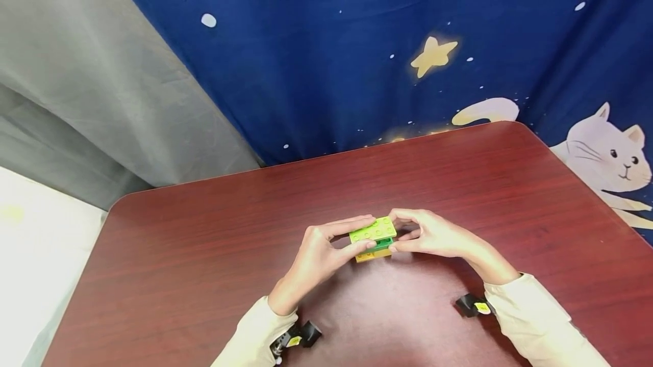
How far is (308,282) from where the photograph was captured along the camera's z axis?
0.973 feet

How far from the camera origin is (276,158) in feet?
1.859

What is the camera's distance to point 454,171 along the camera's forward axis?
0.507 m

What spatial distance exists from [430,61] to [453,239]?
0.326m

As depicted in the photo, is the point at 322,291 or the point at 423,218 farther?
the point at 322,291

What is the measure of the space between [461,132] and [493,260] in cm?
37.4

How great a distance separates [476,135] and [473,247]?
1.181ft

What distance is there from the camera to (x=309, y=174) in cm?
55.5

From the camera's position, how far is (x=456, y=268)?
0.396 m

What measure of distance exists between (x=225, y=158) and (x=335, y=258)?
1.178 ft

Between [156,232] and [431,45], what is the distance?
25.62 inches

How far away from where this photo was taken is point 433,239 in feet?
1.092

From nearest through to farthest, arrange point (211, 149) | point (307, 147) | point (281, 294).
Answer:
point (281, 294), point (211, 149), point (307, 147)

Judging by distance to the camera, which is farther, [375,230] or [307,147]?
[307,147]

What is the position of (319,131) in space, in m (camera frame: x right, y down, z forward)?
(-0.028, -0.121, 0.515)

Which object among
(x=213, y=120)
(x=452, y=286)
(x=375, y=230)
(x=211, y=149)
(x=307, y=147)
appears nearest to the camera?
(x=375, y=230)

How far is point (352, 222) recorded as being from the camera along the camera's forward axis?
327 millimetres

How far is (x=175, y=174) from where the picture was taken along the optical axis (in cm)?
56.5

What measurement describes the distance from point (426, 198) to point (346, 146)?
8.83 inches

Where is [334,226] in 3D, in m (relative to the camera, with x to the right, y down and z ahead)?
(0.002, 0.064, 0.316)

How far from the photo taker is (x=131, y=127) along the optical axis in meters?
0.441

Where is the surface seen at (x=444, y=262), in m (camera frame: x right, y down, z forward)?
(0.190, 0.149, 0.409)

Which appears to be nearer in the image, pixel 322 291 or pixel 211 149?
pixel 322 291
